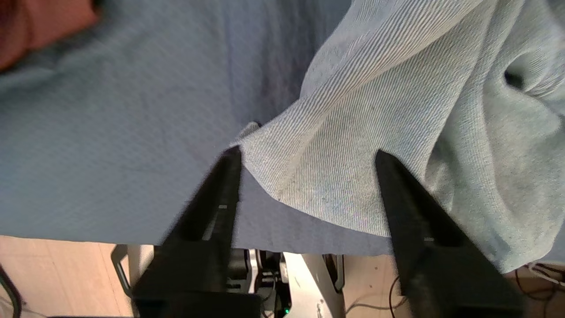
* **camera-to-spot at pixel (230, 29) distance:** 19.8 cm
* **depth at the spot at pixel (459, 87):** 14.1 cm
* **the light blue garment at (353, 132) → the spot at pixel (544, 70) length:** 10.6 cm
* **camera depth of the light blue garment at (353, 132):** 17.4 cm
